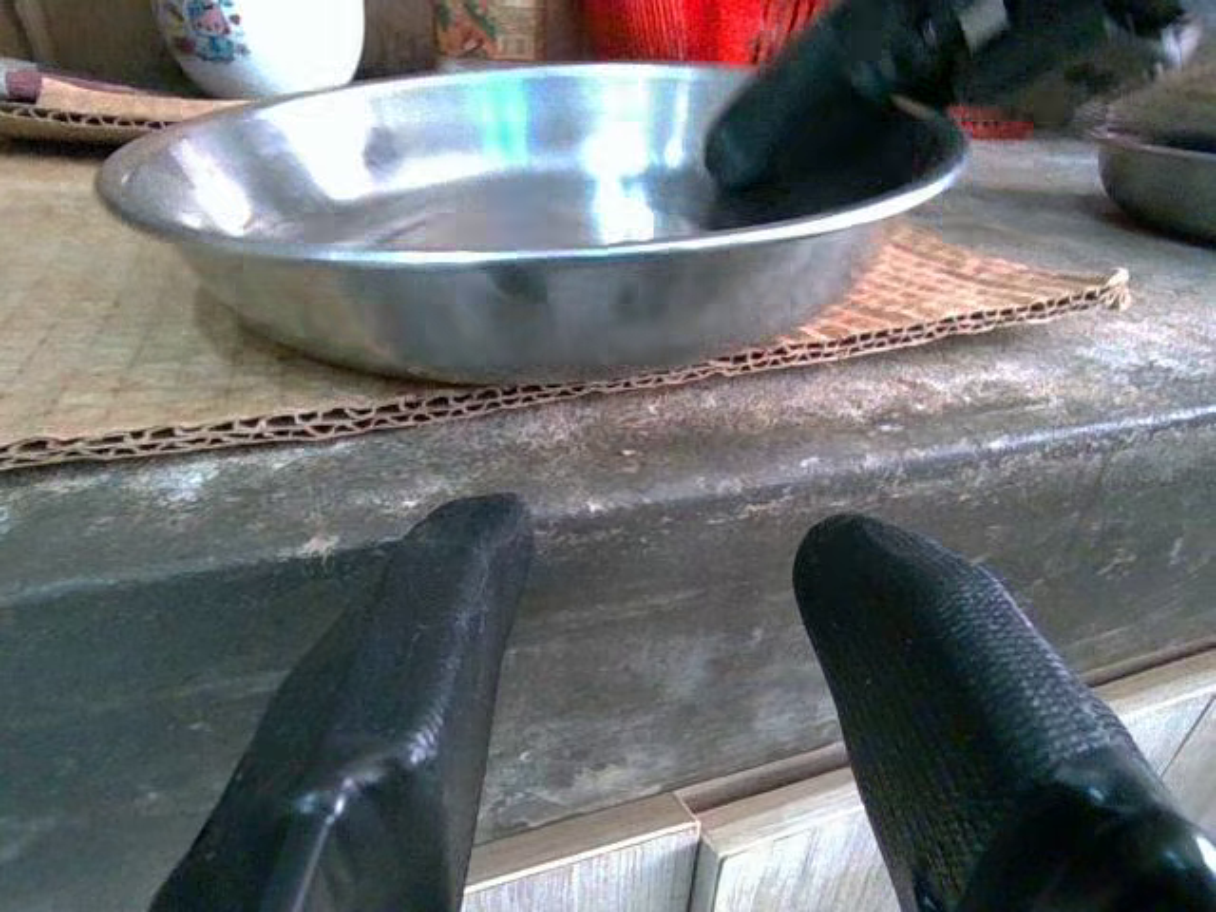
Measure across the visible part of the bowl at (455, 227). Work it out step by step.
Real size ≈ 12.8 cm
Endpoints: (164, 238), (906, 210)
Size in the image = √((906 - 164)² + (238 - 210)²) = 743 px
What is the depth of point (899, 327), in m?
0.17
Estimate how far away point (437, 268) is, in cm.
11.8
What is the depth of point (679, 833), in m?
0.18
